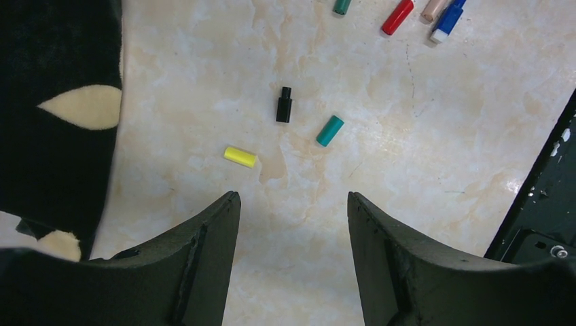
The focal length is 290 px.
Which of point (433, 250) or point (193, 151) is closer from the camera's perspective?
point (433, 250)

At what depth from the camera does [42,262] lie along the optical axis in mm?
37

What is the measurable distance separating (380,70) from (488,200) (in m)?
0.17

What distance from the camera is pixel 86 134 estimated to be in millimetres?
258

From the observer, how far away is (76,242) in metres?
0.29

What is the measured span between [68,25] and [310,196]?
0.25 meters

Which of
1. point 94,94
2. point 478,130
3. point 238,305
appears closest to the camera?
point 94,94

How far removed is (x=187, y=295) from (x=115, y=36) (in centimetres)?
27.2

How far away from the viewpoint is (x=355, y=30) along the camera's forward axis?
272mm

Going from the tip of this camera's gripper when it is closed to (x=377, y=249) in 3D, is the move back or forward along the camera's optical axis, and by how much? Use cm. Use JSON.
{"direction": "back", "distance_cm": 5.2}

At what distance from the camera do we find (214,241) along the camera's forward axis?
0.10m

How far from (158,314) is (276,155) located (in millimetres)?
239

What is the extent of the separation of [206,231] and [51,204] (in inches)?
9.72

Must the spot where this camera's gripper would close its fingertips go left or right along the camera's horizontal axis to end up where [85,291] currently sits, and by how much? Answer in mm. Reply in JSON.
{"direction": "left", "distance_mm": 32}

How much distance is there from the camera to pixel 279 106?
0.28m

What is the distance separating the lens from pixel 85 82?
25.0 centimetres

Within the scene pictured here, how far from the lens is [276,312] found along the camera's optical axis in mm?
332

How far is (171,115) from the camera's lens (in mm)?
295

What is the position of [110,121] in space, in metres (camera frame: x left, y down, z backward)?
(0.175, -0.039, -0.279)

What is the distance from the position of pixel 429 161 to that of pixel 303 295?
0.20 m

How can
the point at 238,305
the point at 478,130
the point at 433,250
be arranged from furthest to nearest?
the point at 238,305, the point at 478,130, the point at 433,250

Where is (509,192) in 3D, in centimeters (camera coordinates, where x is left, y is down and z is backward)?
(-21.9, 3.0, -29.3)

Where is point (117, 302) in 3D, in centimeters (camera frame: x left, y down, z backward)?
(3.2, 2.5, -5.2)

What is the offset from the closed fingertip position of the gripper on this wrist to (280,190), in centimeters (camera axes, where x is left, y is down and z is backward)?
(1.2, 0.9, -15.5)

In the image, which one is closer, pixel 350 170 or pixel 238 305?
pixel 350 170

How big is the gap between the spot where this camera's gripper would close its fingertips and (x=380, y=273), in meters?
0.06
